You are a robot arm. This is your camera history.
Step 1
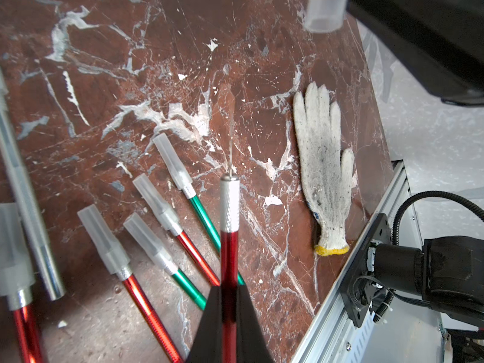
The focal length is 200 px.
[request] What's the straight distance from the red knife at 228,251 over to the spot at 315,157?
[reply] Approx. 22.8 cm.
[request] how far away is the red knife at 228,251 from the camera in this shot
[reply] Approx. 8.2 cm.
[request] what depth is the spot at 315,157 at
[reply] Approx. 27.8 cm.
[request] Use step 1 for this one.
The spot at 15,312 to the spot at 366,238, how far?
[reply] Approx. 42.2 cm.
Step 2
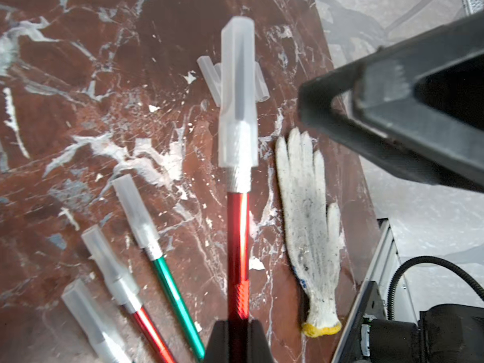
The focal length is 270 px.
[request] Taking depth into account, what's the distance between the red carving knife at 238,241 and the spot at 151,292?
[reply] Approx. 10.2 cm.
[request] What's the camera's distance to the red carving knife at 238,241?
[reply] Approx. 8.6 cm.
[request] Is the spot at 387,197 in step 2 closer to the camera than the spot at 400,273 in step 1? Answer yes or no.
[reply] No.
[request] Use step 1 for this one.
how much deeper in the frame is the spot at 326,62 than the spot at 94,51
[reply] Approx. 20.8 cm.
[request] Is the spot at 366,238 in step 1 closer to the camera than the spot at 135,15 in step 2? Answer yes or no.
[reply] No.
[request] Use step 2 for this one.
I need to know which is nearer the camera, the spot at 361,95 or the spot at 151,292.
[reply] The spot at 361,95.
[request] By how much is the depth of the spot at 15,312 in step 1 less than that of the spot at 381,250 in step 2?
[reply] 44.2 cm.
